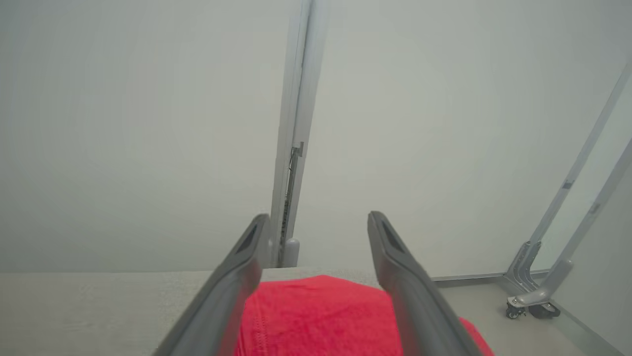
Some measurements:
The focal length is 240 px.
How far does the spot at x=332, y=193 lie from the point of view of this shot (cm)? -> 65.8 cm.
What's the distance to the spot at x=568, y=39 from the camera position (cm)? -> Roughly 61.8 cm from the viewpoint.
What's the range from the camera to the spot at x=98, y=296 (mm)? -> About 270 mm.
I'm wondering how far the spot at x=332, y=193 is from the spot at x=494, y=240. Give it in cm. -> 66.8 cm
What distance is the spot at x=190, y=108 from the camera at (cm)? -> The camera is 50.1 cm from the spot at x=190, y=108.
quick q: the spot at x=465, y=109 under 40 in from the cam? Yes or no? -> Yes
